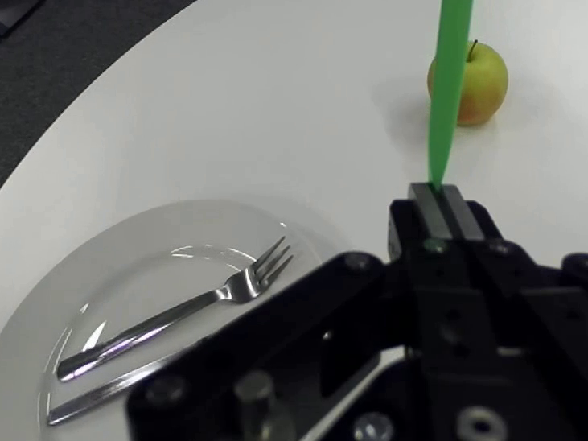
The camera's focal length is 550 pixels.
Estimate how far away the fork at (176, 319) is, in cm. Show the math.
Physical size ≈ 17.7 cm
Edges: (66, 381), (290, 255)
Size in the image = sqrt((290 - 66)^2 + (381 - 255)^2) = 257 px
Distance from the camera = focal length * physical size / size in the image = 550 * 17.7 / 257 = 37.9 cm
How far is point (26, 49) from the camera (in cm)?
226.7
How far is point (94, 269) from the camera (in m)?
0.435
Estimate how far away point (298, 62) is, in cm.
61.1
